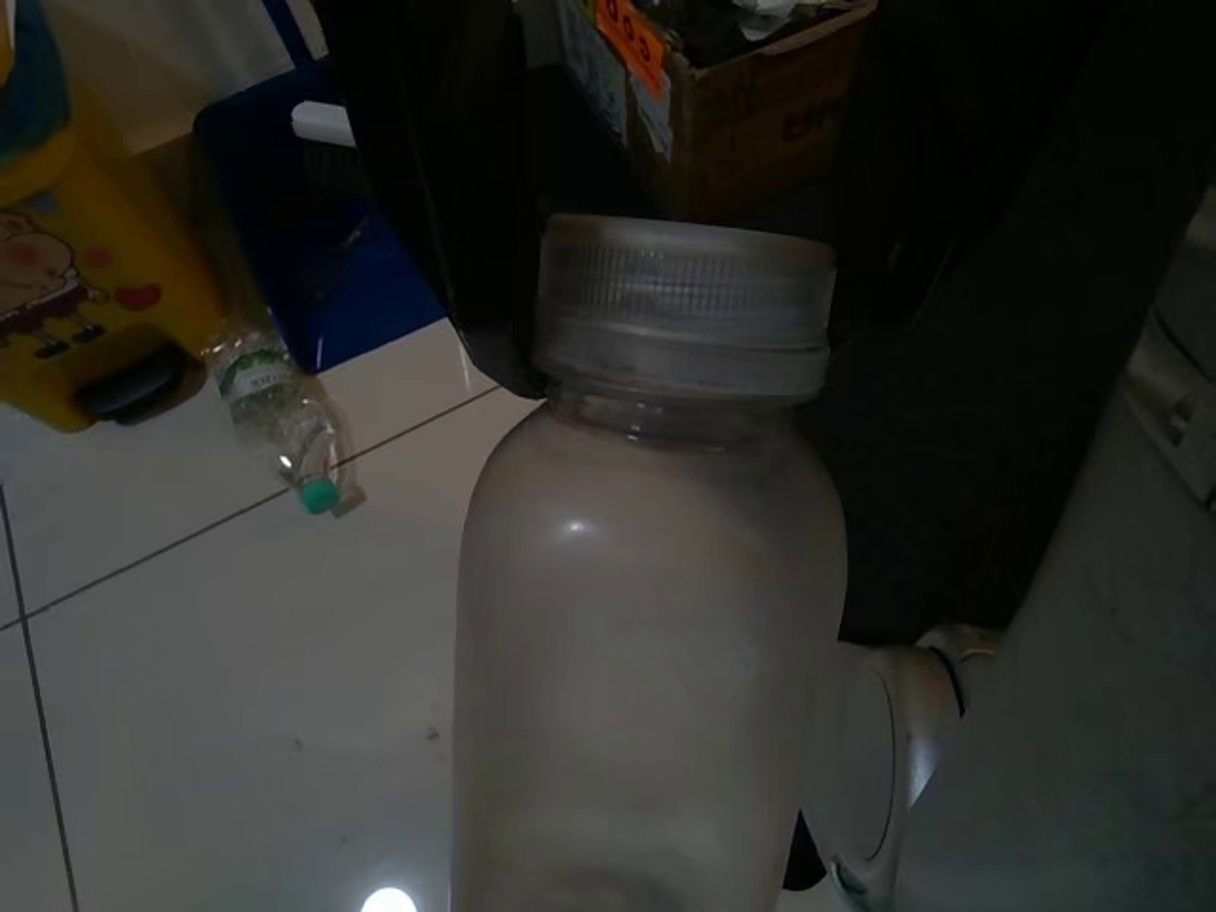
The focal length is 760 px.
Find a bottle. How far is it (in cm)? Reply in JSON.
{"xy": [285, 426], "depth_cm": 57.7}
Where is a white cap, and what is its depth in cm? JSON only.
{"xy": [669, 308], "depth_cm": 7.7}
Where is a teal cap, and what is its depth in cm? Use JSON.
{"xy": [318, 494], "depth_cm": 54.5}
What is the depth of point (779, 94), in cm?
53.8
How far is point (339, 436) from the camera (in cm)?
59.3
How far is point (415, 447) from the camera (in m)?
0.59
